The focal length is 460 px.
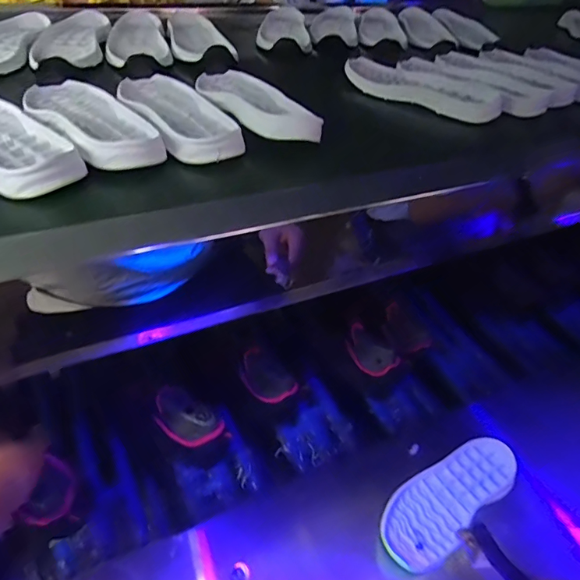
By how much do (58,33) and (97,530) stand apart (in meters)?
0.65

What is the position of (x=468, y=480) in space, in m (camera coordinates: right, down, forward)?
(0.215, 0.229, 0.549)

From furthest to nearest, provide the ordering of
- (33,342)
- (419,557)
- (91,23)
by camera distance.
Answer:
(33,342)
(91,23)
(419,557)

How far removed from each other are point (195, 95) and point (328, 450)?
46.5 cm

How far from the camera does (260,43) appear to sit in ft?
2.35

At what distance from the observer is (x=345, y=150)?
30.02 inches

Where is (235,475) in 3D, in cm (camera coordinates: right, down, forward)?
(-6.9, 23.6, 58.0)

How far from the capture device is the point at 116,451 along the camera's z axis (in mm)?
605

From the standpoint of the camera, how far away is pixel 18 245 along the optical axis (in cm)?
32.7

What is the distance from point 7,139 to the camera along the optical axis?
1.252 feet

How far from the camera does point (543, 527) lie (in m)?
1.08

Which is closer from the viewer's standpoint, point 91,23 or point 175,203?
point 175,203

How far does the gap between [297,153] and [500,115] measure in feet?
0.95

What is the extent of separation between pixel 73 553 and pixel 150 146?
0.44 metres

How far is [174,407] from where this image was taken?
0.55m

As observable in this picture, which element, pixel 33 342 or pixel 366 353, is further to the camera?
pixel 33 342

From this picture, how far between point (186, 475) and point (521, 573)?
1.233 ft

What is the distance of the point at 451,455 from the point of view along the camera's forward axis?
571mm

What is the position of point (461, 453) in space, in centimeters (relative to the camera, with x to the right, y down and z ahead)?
(21.5, 20.6, 57.5)

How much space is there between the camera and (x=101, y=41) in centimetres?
61.6

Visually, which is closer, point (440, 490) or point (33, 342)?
point (440, 490)

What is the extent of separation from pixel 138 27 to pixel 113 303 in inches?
18.81

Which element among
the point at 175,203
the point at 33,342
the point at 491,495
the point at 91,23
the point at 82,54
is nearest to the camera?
the point at 175,203
